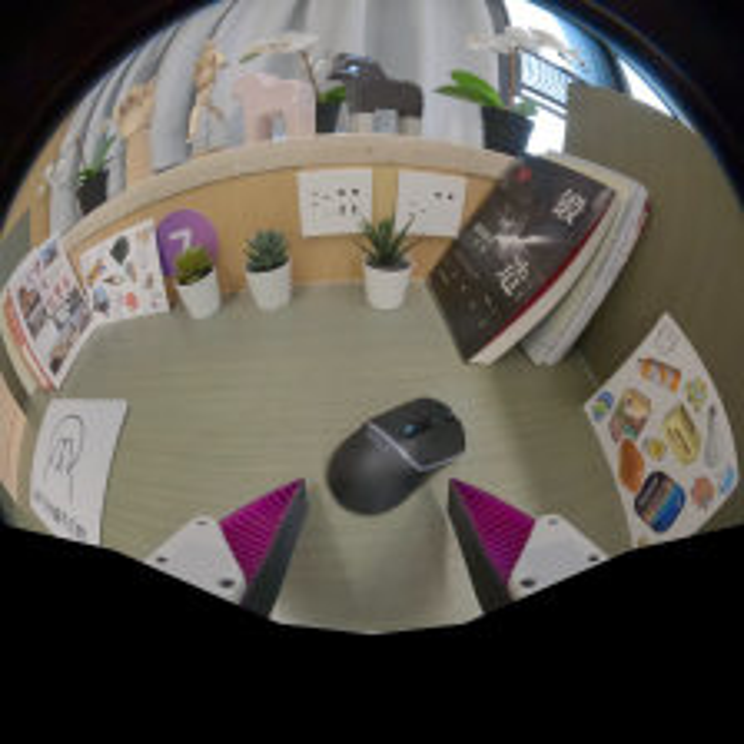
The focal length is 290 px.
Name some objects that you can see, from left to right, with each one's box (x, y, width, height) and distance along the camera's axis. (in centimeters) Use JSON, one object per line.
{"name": "purple round card", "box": [156, 209, 63, 70], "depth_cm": 29.0}
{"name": "small potted succulent", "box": [176, 246, 43, 73], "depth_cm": 29.9}
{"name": "small potted succulent", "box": [246, 229, 46, 80], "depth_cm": 30.2}
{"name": "white power outlet", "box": [299, 169, 73, 67], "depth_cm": 30.2}
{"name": "black computer mouse", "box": [326, 399, 139, 116], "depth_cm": 18.0}
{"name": "small potted succulent", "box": [355, 213, 60, 96], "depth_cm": 33.2}
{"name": "white power outlet", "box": [395, 169, 73, 67], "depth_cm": 31.2}
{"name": "black book", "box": [428, 156, 186, 209], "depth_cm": 21.8}

